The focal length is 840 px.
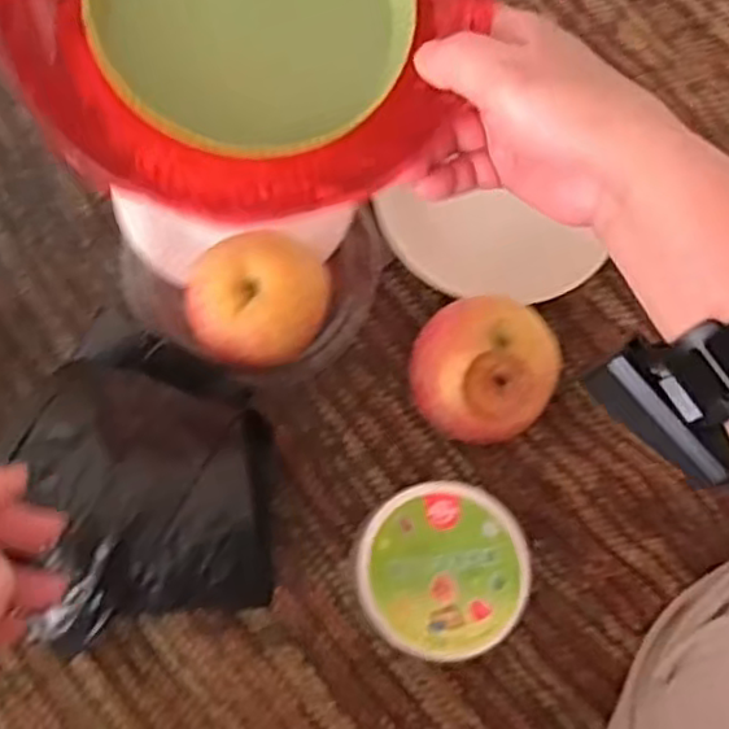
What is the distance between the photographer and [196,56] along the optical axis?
386 millimetres

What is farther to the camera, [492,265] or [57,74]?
[492,265]

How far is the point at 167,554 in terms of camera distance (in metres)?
0.397

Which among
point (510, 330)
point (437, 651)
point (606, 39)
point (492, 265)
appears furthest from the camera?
point (606, 39)

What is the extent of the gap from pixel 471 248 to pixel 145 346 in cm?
19.8

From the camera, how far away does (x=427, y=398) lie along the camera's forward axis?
460 millimetres

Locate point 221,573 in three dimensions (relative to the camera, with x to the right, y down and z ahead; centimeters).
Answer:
(-7.1, 10.2, 40.9)

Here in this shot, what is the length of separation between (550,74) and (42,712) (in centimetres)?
39.1

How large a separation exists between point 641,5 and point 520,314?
253 mm

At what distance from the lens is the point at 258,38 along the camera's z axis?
1.284ft

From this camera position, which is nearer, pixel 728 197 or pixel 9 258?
pixel 728 197

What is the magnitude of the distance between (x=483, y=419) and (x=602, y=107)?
179 millimetres

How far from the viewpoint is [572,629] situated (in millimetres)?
459

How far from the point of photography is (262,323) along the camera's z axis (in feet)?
1.453

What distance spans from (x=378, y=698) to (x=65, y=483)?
197 millimetres

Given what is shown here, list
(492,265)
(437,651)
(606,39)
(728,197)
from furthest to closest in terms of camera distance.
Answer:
(606,39) > (492,265) > (437,651) > (728,197)

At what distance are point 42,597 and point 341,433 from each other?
19.9 cm

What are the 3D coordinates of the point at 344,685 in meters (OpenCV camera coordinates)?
(-0.012, 0.167, 0.445)

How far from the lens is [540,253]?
0.490 metres

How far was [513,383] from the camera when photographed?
44.3 cm

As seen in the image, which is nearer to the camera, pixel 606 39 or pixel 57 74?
pixel 57 74

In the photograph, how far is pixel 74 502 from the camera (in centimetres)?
38.7

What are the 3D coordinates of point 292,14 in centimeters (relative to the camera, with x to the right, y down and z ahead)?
(-3.5, -16.8, 39.2)
